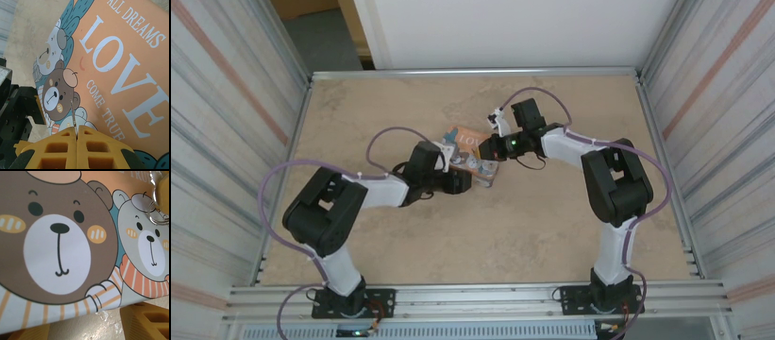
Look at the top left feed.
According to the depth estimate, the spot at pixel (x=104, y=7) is 0.099 m from the camera.
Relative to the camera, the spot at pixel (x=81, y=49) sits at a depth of 0.112 m.
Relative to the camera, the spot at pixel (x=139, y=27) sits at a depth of 0.081 m.
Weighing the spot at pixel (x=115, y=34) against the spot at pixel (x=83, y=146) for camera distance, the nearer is the spot at pixel (x=83, y=146).
